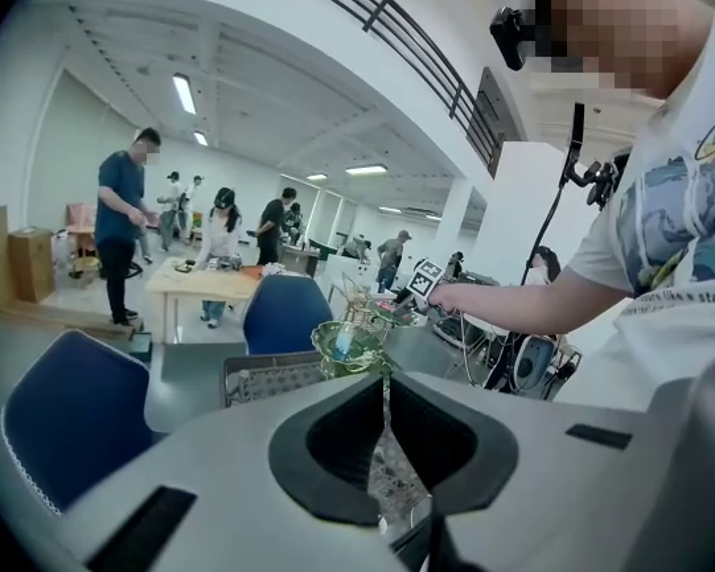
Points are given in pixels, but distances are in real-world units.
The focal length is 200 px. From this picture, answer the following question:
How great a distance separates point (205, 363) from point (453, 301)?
5.470ft

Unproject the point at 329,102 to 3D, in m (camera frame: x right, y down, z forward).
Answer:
(-0.428, -2.331, 1.996)

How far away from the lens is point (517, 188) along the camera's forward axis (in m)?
2.522

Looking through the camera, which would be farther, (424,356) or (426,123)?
(424,356)

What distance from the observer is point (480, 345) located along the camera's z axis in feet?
8.291

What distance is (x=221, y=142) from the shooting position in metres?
4.248

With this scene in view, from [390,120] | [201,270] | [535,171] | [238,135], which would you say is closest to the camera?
[201,270]

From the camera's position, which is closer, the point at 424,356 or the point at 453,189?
the point at 424,356

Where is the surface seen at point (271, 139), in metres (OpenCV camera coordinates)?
(-1.988, -3.187, 3.682)

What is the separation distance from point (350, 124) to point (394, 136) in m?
0.648

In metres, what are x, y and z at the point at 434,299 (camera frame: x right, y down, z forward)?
(0.203, 0.037, 0.506)

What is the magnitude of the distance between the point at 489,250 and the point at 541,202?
1.188m

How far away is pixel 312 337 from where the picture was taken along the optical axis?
0.539 metres

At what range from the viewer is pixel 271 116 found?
2694 mm

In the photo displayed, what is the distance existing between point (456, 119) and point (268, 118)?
121.85 inches

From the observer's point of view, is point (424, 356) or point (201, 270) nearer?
point (201, 270)

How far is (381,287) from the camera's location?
2473 mm

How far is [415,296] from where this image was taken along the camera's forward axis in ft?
1.775

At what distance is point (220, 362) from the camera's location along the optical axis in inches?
52.73

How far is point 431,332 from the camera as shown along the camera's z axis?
9.949ft

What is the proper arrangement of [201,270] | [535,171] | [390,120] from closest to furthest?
[201,270] → [390,120] → [535,171]

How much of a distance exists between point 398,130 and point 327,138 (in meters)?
1.322

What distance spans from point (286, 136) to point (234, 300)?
3.754m
